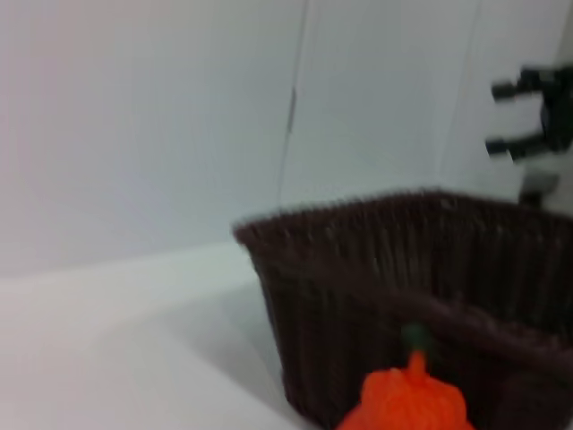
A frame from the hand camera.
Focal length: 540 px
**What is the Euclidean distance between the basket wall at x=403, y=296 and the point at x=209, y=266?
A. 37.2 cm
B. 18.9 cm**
A

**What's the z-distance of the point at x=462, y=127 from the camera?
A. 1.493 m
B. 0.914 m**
B

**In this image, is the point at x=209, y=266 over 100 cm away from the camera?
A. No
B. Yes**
A

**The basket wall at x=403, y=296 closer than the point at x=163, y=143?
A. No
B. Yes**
B

